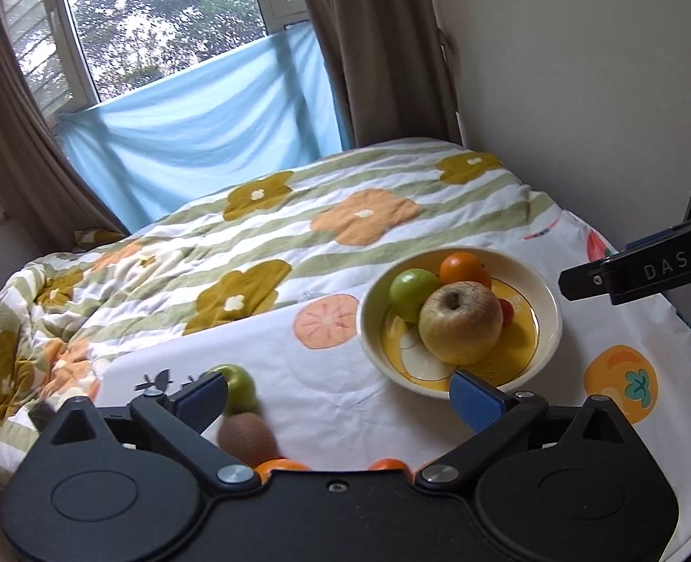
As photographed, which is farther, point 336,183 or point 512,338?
point 336,183

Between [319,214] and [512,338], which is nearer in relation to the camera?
[512,338]

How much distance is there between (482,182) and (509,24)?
0.57 meters

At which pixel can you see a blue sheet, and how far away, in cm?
(195, 136), 139.7 cm

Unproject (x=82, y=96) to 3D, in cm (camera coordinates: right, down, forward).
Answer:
(-122.7, -89.1, 110.1)

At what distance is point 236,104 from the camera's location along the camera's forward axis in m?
1.37

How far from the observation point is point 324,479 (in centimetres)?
6.0

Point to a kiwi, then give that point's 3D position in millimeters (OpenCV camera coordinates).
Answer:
(246, 436), at (-82, 129, 260)

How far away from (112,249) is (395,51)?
142.2 centimetres

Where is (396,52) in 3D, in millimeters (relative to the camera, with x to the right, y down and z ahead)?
(221, -972, 1226)

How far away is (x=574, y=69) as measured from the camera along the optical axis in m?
0.64

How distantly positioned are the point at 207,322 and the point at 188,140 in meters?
1.07

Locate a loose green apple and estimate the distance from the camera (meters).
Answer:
[242,385], 0.299 meters

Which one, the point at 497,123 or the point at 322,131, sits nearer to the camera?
the point at 497,123

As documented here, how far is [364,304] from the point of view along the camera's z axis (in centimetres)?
35.0

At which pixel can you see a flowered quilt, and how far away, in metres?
[298,225], 0.966 metres

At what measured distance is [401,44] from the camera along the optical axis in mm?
1207

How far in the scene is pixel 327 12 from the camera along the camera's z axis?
3.621 feet

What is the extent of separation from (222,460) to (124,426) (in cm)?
4.2

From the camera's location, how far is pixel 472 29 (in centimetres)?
96.0

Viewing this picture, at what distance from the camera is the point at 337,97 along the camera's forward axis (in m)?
1.38

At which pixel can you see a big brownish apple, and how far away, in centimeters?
[460, 322], 26.6 centimeters
